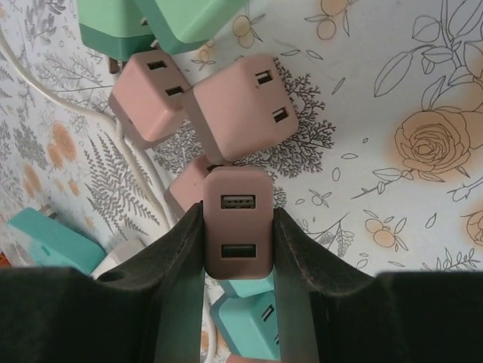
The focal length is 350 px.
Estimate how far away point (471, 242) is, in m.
0.14
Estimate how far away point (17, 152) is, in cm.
44.7
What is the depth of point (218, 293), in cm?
27.6
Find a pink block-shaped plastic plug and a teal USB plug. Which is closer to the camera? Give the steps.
Pink block-shaped plastic plug: pixel (149, 89), depth ≈ 18.6 cm
Teal USB plug: pixel (246, 320), depth ≈ 21.9 cm
Comparison: 18.6 < 21.9
Closer to the camera: pink block-shaped plastic plug
